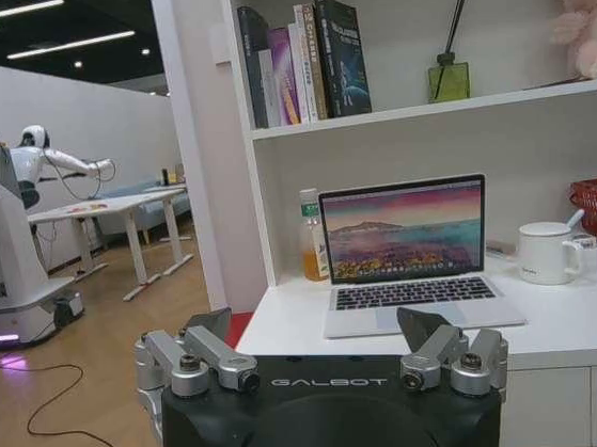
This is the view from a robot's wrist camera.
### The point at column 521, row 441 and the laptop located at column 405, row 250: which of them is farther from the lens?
The laptop located at column 405, row 250.

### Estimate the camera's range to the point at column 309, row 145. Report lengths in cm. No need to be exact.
102 cm.

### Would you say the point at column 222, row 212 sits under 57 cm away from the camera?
No.

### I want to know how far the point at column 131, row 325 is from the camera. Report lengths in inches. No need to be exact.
101 in.

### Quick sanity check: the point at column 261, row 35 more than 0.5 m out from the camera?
Yes.

